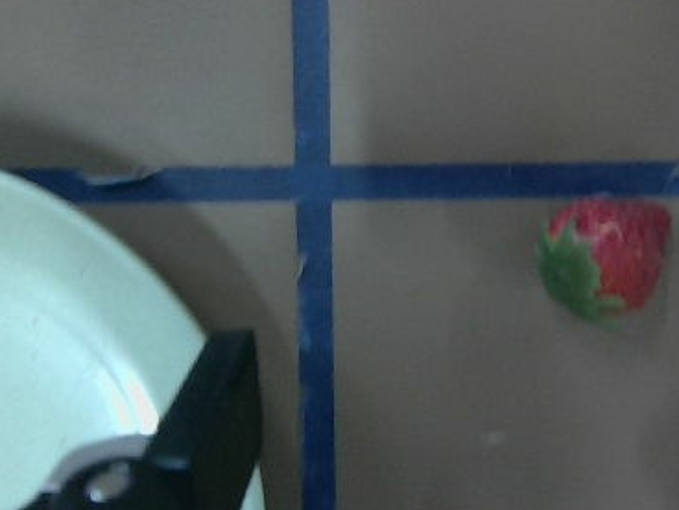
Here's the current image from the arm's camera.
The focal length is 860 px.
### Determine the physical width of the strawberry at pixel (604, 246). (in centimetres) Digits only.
3.0

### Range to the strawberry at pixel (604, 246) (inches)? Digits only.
8.1

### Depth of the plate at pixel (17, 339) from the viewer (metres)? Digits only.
0.233

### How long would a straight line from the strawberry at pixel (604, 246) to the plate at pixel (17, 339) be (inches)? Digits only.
6.2

